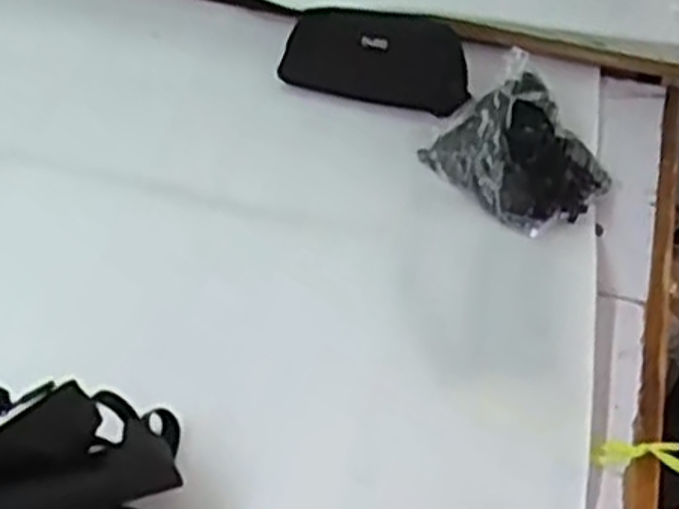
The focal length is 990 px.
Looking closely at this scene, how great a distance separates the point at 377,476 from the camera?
706 millimetres

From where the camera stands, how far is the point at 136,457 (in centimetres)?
61.7

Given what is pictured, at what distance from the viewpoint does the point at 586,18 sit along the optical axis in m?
1.051

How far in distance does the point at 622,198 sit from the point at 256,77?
38.0cm

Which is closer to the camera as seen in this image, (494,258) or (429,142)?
(494,258)

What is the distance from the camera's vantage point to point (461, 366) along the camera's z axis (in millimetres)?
746

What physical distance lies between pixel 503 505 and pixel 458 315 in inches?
6.19

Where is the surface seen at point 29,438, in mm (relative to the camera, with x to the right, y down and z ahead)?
(-197, 117, 639)

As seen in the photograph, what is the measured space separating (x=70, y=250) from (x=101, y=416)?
19.4cm

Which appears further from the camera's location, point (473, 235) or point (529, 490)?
point (473, 235)

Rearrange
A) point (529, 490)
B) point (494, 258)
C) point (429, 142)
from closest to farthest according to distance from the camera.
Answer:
point (529, 490) → point (494, 258) → point (429, 142)

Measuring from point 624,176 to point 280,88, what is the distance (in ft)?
1.139

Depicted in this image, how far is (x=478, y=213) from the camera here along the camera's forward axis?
0.866 m

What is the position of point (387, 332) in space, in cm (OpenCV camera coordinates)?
(3.8, 6.0, 76.8)

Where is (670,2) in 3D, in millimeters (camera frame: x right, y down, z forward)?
(338, -257, 999)

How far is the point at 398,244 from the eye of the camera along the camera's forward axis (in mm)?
835

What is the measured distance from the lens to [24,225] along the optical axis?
2.751ft

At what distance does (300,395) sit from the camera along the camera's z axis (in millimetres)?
740

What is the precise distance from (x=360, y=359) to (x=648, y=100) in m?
0.448

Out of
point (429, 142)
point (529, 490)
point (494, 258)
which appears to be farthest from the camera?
point (429, 142)

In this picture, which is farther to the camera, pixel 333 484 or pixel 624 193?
pixel 624 193

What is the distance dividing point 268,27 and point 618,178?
377mm

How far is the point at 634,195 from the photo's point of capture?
34.97 inches
